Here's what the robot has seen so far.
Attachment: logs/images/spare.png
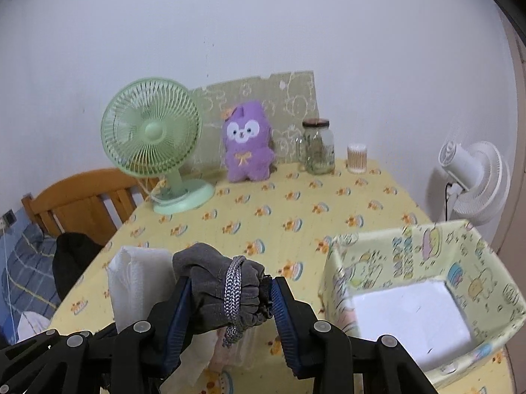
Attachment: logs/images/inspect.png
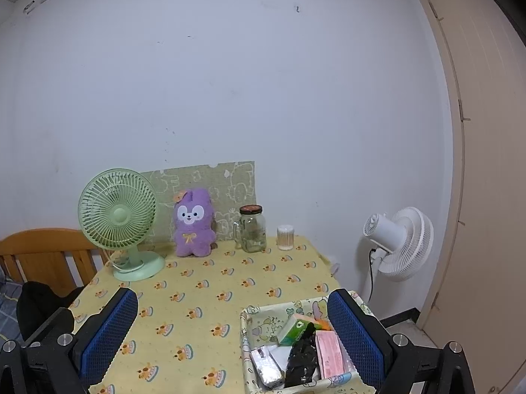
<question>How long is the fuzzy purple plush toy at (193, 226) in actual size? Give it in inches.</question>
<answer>9.0 inches.</answer>
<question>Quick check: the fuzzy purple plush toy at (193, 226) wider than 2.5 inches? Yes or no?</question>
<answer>Yes.</answer>
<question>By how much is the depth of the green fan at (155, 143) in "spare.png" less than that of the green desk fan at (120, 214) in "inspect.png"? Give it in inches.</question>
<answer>3.7 inches.</answer>
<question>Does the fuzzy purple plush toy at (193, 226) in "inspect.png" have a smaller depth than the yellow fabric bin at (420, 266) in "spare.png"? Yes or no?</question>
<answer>No.</answer>
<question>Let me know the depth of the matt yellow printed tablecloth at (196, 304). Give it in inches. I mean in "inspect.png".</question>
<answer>20.1 inches.</answer>
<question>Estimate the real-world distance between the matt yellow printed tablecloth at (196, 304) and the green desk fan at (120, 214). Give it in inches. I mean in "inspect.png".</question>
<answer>11.2 inches.</answer>
